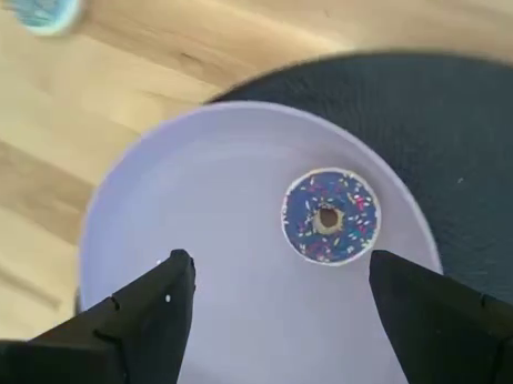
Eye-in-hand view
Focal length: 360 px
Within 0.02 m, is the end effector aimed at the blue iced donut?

No.

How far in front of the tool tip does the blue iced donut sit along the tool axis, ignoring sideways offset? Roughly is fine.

0.07 m.

